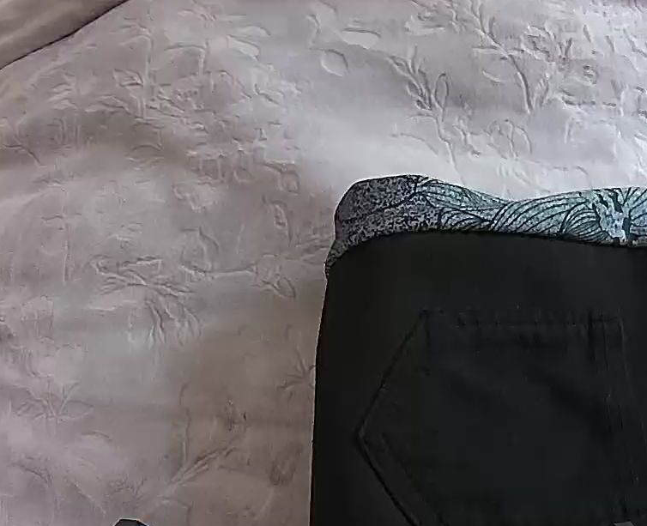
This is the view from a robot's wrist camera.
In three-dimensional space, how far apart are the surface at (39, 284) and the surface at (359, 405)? 268 mm.
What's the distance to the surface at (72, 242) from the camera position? 354 mm.
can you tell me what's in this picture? a dark fabric item with a stitched pocket and a blue-green patterned edge is lying on a pale pinkish cloth with a raised floral pattern.
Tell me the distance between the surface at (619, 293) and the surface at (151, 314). 261 mm.
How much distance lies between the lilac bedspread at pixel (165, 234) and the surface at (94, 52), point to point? 228 mm.
